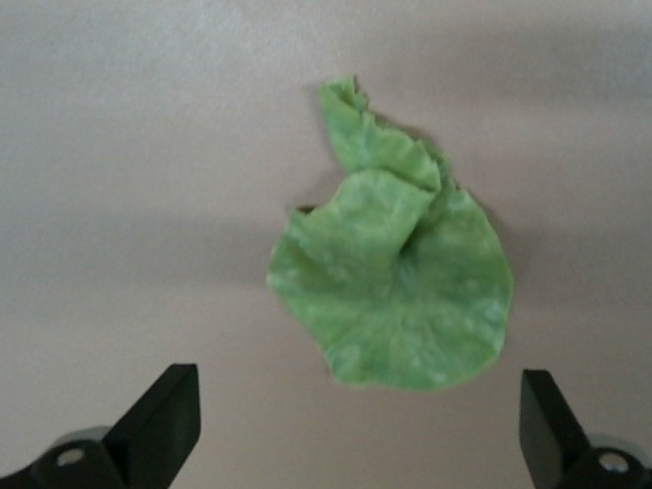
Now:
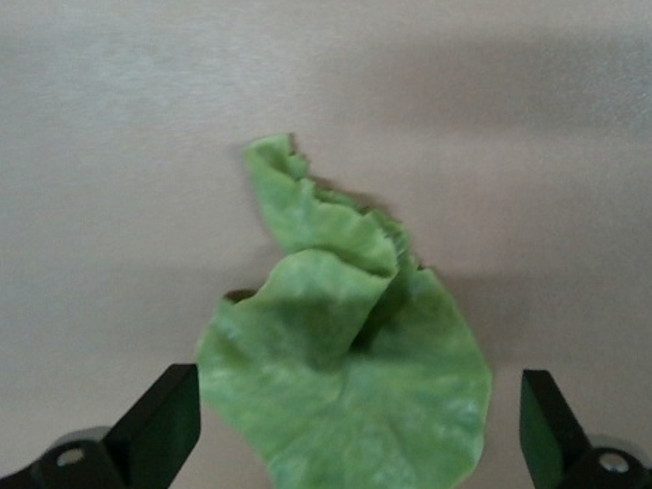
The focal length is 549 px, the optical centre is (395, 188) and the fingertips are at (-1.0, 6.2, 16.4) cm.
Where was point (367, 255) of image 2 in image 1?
[416, 175]
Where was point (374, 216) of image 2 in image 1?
[423, 143]
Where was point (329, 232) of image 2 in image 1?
[386, 155]
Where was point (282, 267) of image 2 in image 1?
[347, 184]
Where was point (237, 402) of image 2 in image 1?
[304, 297]
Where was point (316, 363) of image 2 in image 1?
[371, 266]
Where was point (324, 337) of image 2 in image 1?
[379, 243]
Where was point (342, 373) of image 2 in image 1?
[391, 274]
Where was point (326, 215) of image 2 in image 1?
[385, 141]
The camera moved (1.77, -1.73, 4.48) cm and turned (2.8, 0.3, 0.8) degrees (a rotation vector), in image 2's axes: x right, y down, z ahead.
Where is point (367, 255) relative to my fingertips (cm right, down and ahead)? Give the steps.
In image 1: (416, 175)
Lens distortion: small
Corrected for the turn = (416, 175) rotated by (-2.8, -0.3, -0.8) degrees = (413, 202)
Shift in y = 202 − 255 = -53 px
Pixels from centre = 202 − 188 = 14 px
Depth = (focal length × move down − pixels from centre × move ahead) / shift = (549 × (-1.73) − 14 × 4.48) / (-53) = (-949.77 − 62.72) / (-53) = -1012.49 / (-53) = 19.1 cm
Right of the camera = (x − centre x) × depth / focal length = (367 − 395) × 19.1 / 549 = -1.0 cm
Down from the camera = (y − centre y) × depth / focal length = (255 − 188) × 19.1 / 549 = 2.3 cm
Offset = (right, down, depth) − fingertips = (-1.0, 2.3, 19.1) − (-1.0, 6.2, 16.4) = (0.0, -3.9, 2.7) cm
Would the fingertips close on that exact spot? no
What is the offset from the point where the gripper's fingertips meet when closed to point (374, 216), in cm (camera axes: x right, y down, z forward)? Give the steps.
In image 1: (423, 143)
Lens distortion: small
Corrected for the turn = (423, 143) rotated by (-2.8, -0.3, -0.8) degrees = (420, 170)
Shift in x = 420 − 374 = 46 px
Pixels from centre = 420 − 395 = 25 px
Depth = (focal length × move right − pixels from centre × move ahead) / shift = (549 × 1.77 − 25 × 4.48) / 46 = (971.73 − 112) / 46 = 859.73 / 46 = 18.7 cm
Right of the camera = (x − centre x) × depth / focal length = (374 − 395) × 18.7 / 549 = -0.7 cm
Down from the camera = (y − centre y) × depth / focal length = (216 − 188) × 18.7 / 549 = 1.0 cm
Offset = (right, down, depth) − fingertips = (-0.7, 1.0, 18.7) − (-1.0, 6.2, 16.4) = (0.3, -5.2, 2.3) cm
Would the fingertips close on that exact spot? no
